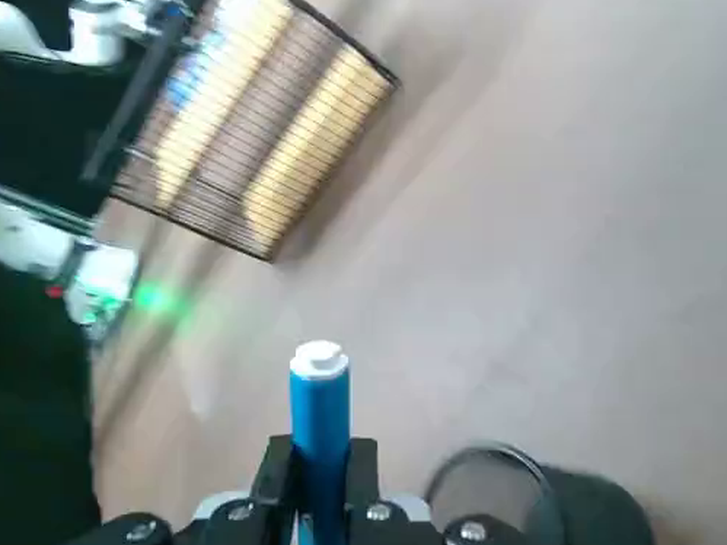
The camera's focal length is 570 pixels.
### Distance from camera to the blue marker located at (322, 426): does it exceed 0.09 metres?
yes

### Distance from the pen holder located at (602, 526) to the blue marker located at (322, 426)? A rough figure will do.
0.20 metres

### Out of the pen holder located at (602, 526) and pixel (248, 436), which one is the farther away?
pixel (248, 436)

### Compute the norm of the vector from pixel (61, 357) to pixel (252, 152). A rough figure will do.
0.66 metres

